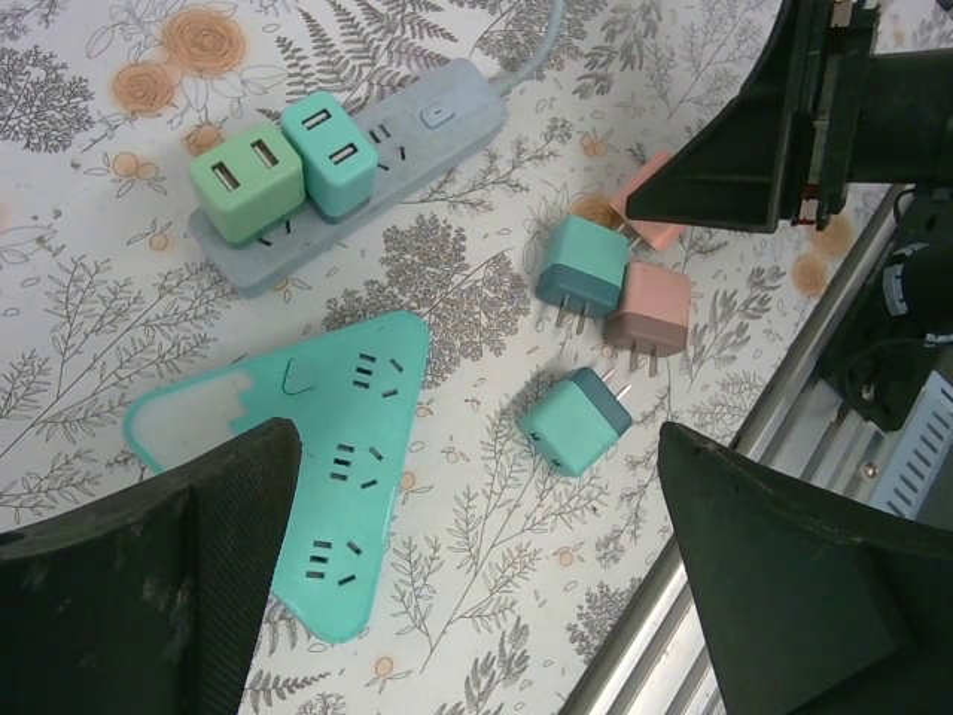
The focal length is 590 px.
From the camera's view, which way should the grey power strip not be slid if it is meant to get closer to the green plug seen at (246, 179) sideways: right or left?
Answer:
right
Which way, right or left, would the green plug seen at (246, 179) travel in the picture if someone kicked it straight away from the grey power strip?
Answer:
left
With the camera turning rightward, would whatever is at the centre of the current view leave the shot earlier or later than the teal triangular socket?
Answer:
later
